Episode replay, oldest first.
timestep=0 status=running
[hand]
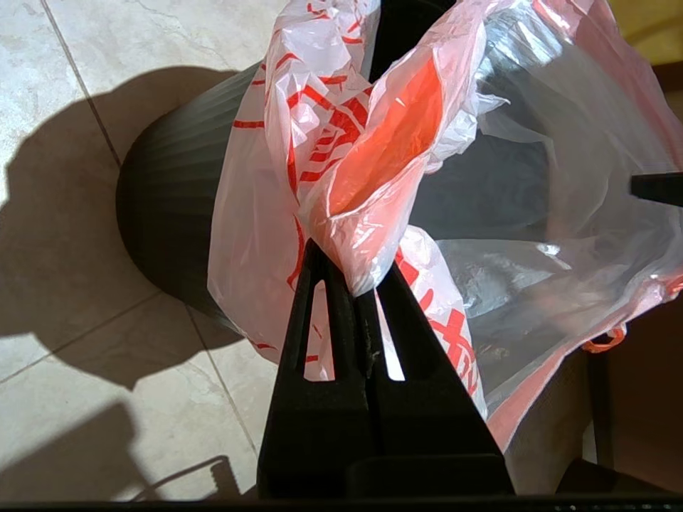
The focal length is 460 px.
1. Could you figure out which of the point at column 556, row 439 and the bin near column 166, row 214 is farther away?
point at column 556, row 439
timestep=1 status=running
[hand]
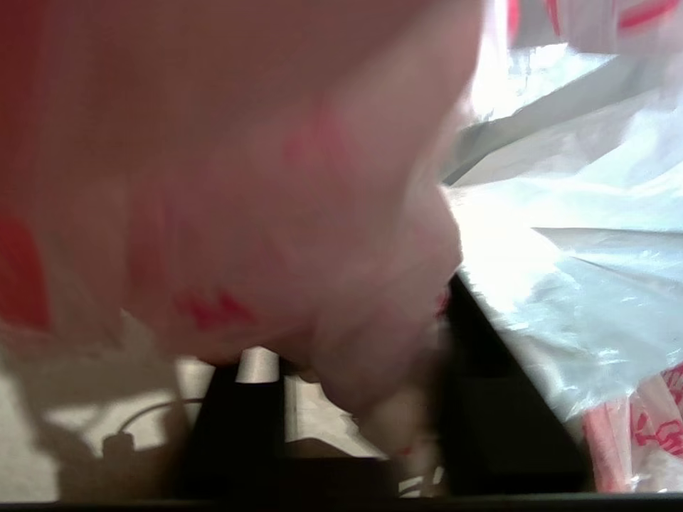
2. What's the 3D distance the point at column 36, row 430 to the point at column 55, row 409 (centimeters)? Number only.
2.8
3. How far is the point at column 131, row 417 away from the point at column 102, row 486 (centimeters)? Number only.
9.0
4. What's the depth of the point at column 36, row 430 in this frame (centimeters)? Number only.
38.1
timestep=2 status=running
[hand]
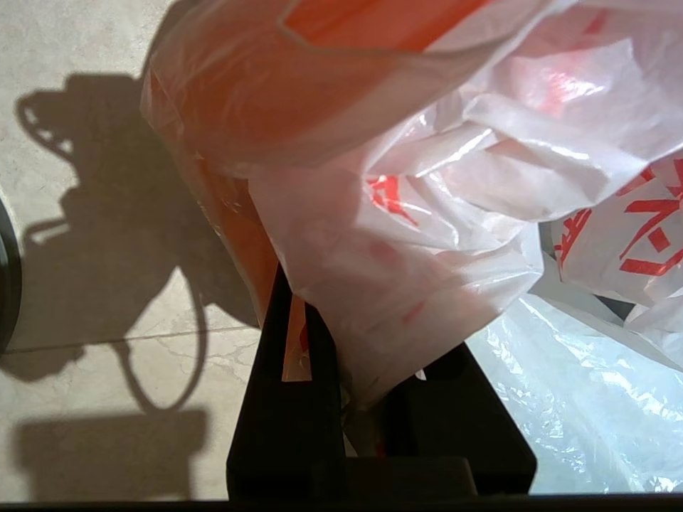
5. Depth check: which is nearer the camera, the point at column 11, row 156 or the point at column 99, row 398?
point at column 11, row 156
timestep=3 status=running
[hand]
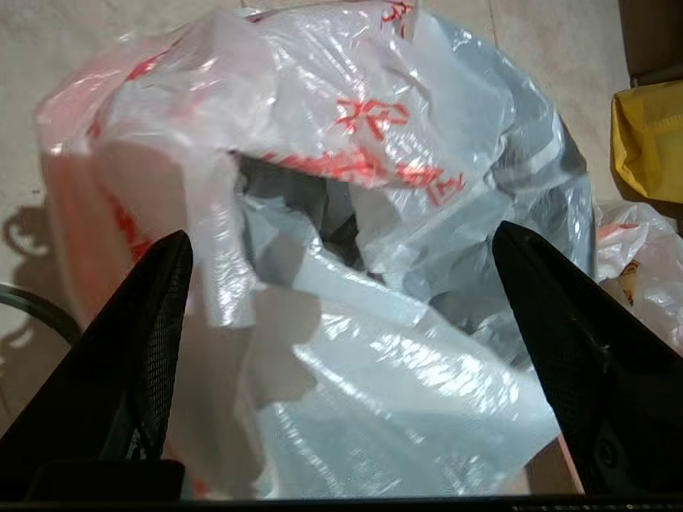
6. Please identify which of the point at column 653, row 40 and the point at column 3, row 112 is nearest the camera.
point at column 3, row 112
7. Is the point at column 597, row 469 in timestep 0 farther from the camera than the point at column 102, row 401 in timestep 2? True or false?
True.
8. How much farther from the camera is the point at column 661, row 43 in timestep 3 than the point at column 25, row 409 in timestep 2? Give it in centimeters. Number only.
30.8
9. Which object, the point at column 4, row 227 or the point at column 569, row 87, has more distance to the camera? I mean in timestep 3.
point at column 569, row 87
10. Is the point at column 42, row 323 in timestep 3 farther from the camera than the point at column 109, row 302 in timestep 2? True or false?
True.
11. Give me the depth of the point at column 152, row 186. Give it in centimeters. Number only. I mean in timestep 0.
34.3
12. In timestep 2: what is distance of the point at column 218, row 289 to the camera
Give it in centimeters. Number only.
37.8
